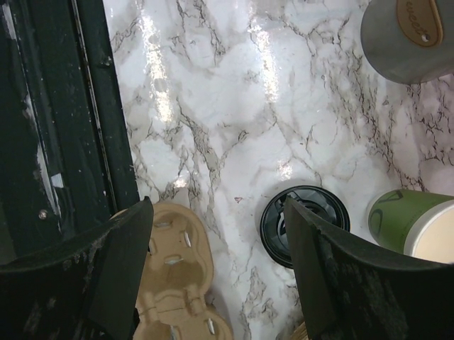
How much does the wrist need to advance for the fingertips to be even with the black lid? -> About 0.083 m.
how far sideways is the black lid from the tool tip -> My estimate is 0.106 m right.
